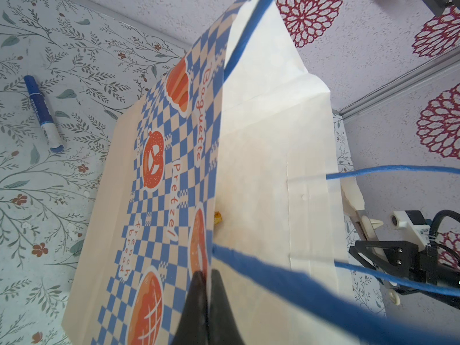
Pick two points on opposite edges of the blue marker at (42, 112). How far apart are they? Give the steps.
Actual size ≈ 13.6 cm
Edges: (27, 75), (59, 152)
Size in the image = sqrt((59 - 27)^2 + (152 - 75)^2) = 83 px
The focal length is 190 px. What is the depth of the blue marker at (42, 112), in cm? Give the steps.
Distance from the camera = focal length * actual size / size in the image = 190 * 13.6 / 83 = 31.1 cm
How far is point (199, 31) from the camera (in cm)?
51.1
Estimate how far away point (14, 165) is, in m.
0.294
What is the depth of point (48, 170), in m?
0.311
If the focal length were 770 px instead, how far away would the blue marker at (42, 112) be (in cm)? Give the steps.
Distance from the camera = focal length * actual size / size in the image = 770 * 13.6 / 83 = 126.2 cm
